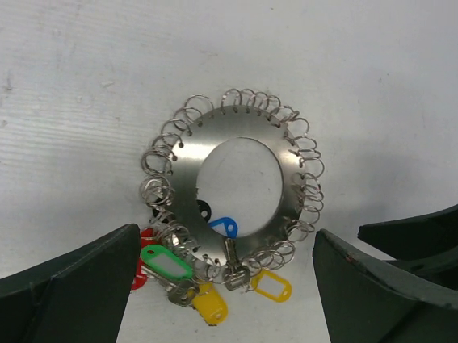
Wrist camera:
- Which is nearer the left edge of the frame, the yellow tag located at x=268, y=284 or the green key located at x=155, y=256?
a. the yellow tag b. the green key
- b. the green key
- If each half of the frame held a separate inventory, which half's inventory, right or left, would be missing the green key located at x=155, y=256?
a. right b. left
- a. right
